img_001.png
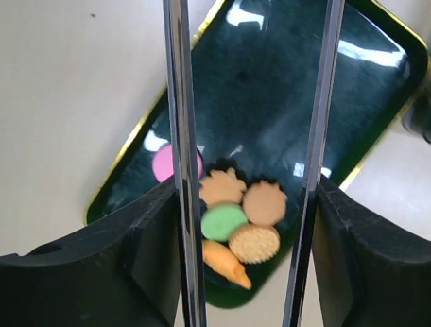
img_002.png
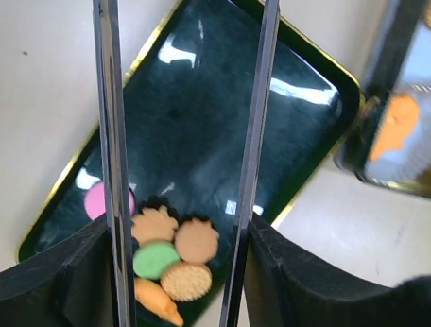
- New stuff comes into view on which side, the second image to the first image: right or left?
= left
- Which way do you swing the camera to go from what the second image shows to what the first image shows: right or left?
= left
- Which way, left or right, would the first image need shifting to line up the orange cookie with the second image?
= left
